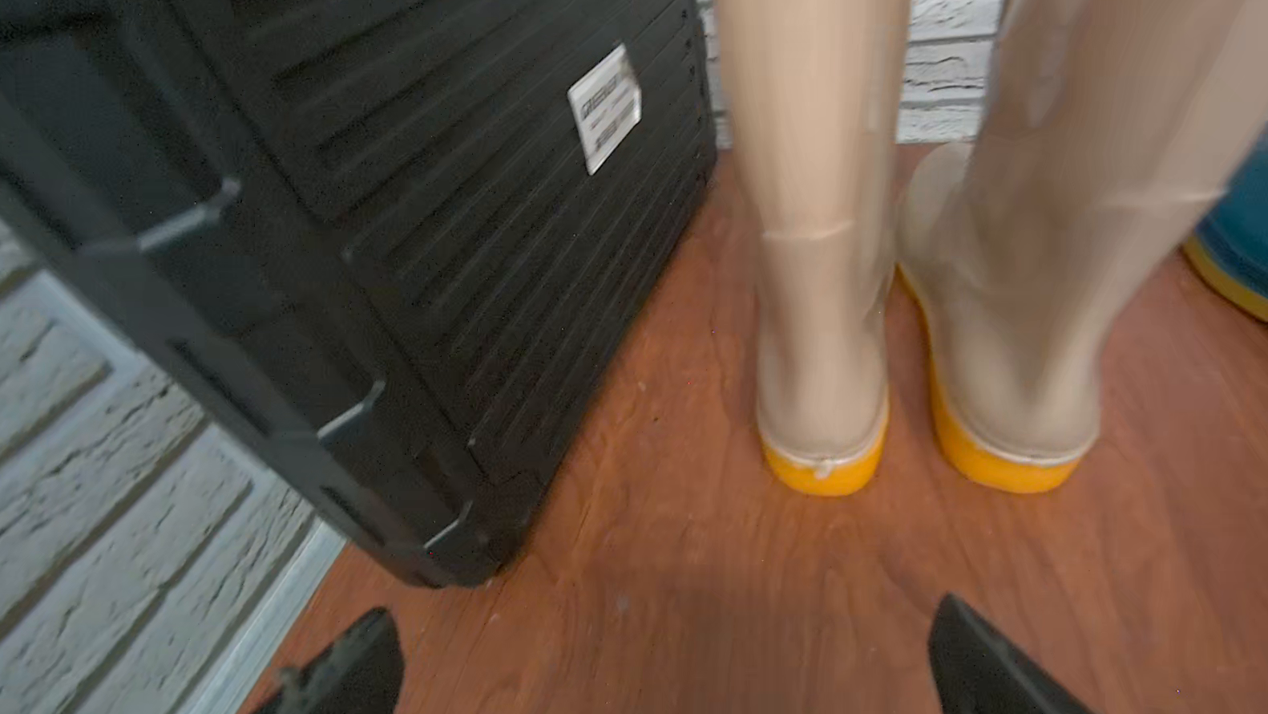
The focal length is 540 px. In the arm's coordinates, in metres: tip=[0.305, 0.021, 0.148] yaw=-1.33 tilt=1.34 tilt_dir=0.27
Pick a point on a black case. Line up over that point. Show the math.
Black case: pixel (427, 70)
Going straight down, the gripper lands: below the image
Gap right in the image ≈ -0.069 m
Gap up in the image ≈ 0.137 m
Image right, in the arm's axes = (cos(yaw), sin(yaw)) = (cos(-1.33), sin(-1.33)) = (0.238, -0.971)
Image up, in the arm's axes = (-sin(yaw), cos(yaw)) = (0.971, 0.238)
Move = gap right × image right + gap up × image up = -0.069 × (0.238, -0.971) + 0.137 × (0.971, 0.238) = (0.117, 0.100) m
Target = tip + move = (0.305, 0.021) + (0.117, 0.100) = (0.422, 0.121) m
Length of the move = √(0.117² + 0.100²) = 0.154 m
Lined up to begin with (within 0.02 m)? 0.154 ≥ 0.02, so no
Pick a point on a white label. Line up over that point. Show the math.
White label: pixel (605, 107)
Going straight down, the gripper lands: below the image
Gap right in the image ≈ -0.033 m
Gap up in the image ≈ 0.239 m
Image right, in the arm's axes = (cos(yaw), sin(yaw)) = (cos(-1.33), sin(-1.33)) = (0.238, -0.971)
Image up, in the arm's axes = (-sin(yaw), cos(yaw)) = (0.971, 0.238)
Move = gap right × image right + gap up × image up = -0.033 × (0.238, -0.971) + 0.239 × (0.971, 0.238) = (0.224, 0.089) m
Target = tip + move = (0.305, 0.021) + (0.224, 0.089) = (0.529, 0.110) m
Length of the move = √(0.224² + 0.089²) = 0.241 m
Lined up to begin with (within 0.02 m)? 0.241 ≥ 0.02, so no
